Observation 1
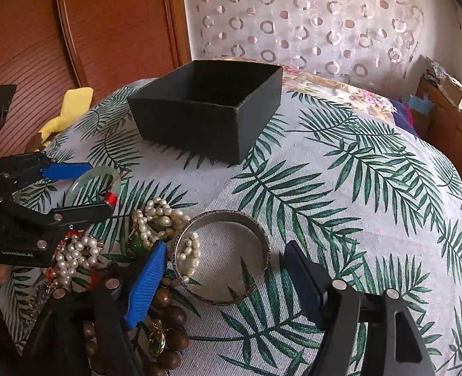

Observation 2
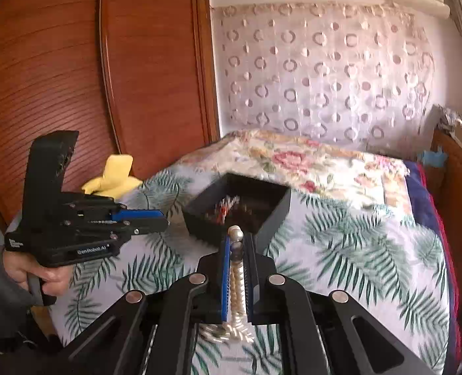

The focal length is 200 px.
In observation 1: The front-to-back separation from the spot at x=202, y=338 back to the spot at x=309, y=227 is 4.2 centimetres.
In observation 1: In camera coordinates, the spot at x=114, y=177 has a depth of 17.5 centimetres.
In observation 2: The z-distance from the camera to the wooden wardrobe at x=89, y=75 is 65.4 centimetres.
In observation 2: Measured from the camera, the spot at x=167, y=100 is 109.8 centimetres away.
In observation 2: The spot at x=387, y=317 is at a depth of 15.3 centimetres.
